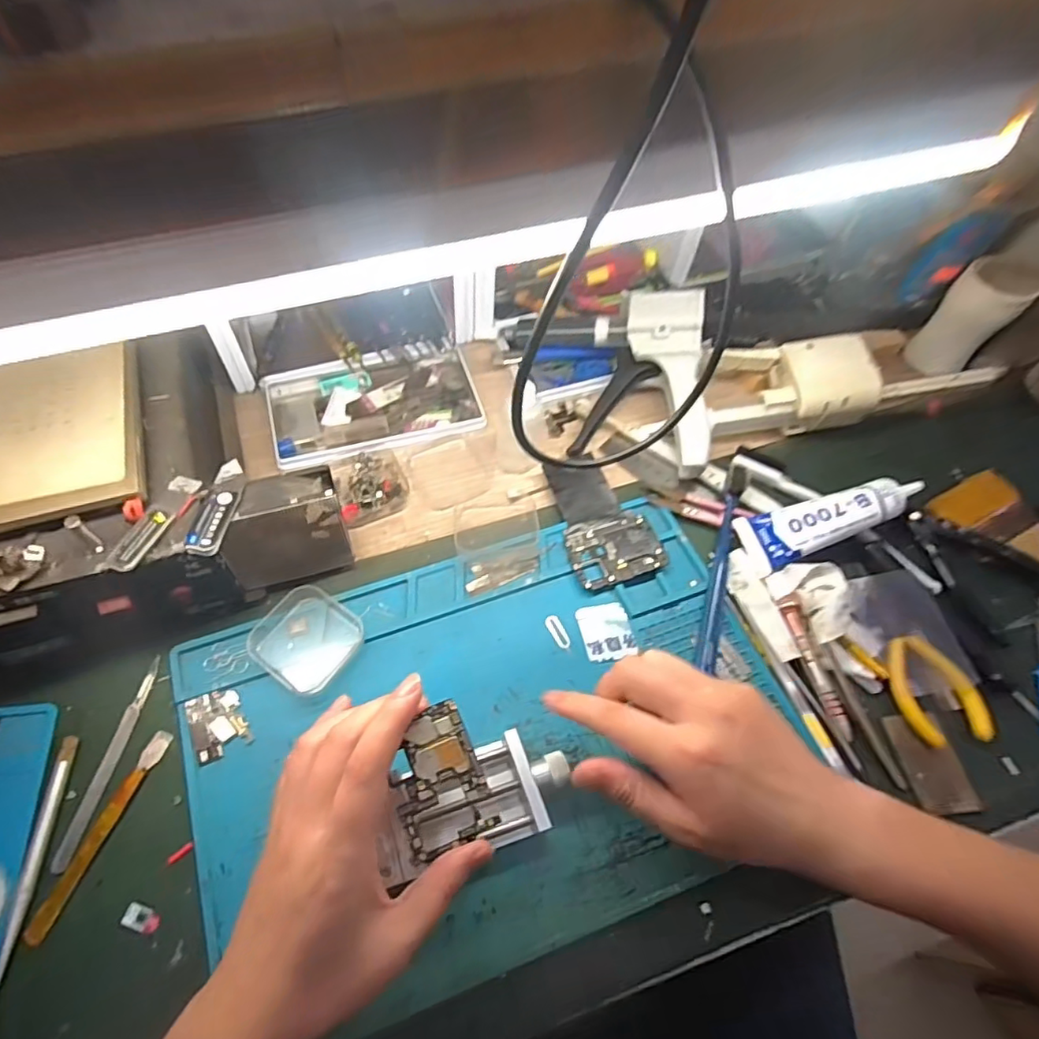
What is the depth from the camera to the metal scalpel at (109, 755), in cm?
35.1
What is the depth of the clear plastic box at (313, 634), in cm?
37.3
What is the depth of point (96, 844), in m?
0.326
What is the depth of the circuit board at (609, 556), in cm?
41.6
